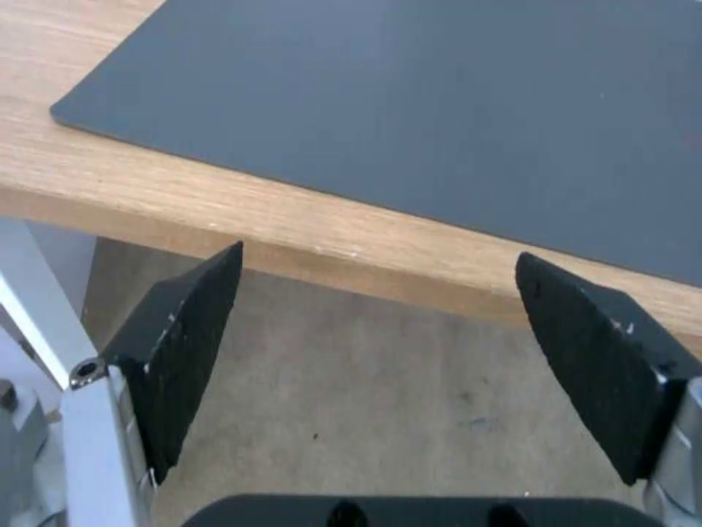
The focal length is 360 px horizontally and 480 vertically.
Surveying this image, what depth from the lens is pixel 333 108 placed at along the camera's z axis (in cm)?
26.4

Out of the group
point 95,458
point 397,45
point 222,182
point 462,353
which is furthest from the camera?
point 462,353

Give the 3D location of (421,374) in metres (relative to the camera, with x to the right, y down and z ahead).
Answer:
(0.208, 0.234, 1.005)

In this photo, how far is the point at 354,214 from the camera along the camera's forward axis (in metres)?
0.211

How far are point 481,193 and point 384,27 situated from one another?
0.187 metres

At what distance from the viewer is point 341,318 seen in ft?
3.539

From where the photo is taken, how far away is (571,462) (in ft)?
2.960

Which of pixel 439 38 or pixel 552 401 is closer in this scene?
pixel 439 38

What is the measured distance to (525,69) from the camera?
1.088 feet

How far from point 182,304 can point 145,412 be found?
2.1cm

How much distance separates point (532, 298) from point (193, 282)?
10.6 centimetres

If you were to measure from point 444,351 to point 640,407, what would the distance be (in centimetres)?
100.8

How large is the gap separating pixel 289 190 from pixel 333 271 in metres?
0.048

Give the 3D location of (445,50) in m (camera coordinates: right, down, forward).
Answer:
(0.092, -0.152, 0.333)

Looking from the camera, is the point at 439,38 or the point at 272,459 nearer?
the point at 439,38

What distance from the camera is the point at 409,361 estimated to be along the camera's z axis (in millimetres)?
1023

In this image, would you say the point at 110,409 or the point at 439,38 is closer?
the point at 110,409

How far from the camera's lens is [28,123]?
0.739 feet

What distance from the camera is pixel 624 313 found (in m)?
0.089

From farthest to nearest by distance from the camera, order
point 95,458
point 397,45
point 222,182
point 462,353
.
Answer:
point 462,353 > point 397,45 > point 222,182 > point 95,458

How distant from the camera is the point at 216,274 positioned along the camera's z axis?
0.355ft

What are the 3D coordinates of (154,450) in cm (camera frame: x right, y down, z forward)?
(-4.3, 3.1, 7.9)

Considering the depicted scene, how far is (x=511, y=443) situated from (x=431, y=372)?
244 mm
